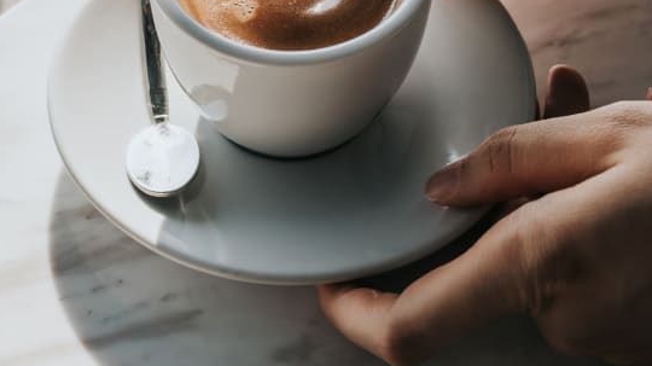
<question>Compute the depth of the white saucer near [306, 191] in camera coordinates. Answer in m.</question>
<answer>0.462 m.</answer>
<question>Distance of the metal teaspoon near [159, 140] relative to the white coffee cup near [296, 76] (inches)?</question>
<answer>About 2.3 in apart.</answer>
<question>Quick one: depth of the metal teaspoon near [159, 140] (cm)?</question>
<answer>Somewhere near 47.2 cm.</answer>
